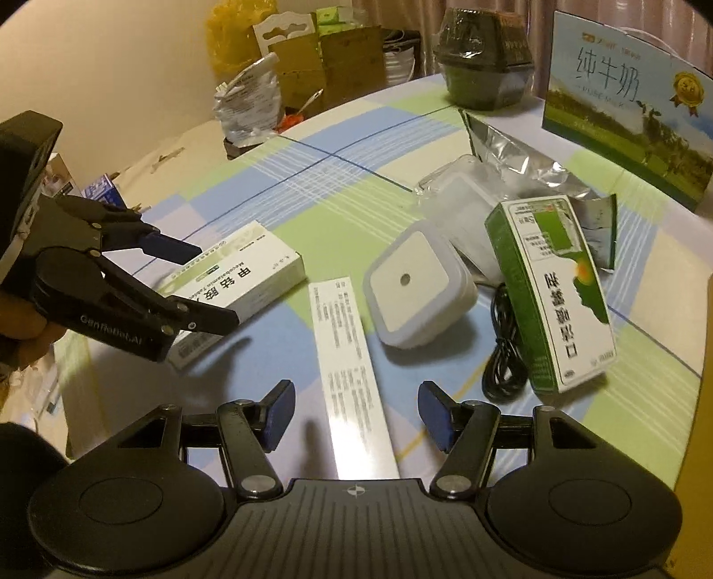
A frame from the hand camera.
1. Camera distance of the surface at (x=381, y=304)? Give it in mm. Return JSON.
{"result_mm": 207}
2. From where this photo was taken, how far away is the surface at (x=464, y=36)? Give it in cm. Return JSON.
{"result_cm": 34.1}
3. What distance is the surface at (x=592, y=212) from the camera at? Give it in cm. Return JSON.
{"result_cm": 19.2}
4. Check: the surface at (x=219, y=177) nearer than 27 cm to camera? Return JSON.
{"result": false}
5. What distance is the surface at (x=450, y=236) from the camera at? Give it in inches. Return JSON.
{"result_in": 9.4}
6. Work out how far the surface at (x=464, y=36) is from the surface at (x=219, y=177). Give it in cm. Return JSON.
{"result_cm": 40.4}
